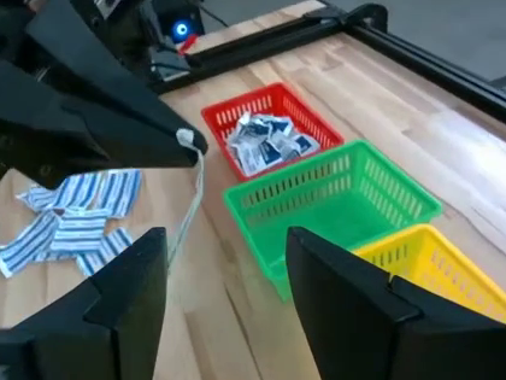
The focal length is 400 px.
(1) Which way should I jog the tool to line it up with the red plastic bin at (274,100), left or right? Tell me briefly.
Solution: Looks like right.
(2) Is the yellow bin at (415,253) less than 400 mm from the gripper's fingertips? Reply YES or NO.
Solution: YES.
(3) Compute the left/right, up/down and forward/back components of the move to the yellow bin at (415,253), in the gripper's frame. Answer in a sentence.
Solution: Move the gripper 160 mm right, 106 mm down and 173 mm forward.
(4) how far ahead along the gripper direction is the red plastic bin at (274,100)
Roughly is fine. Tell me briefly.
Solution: Something like 417 mm.
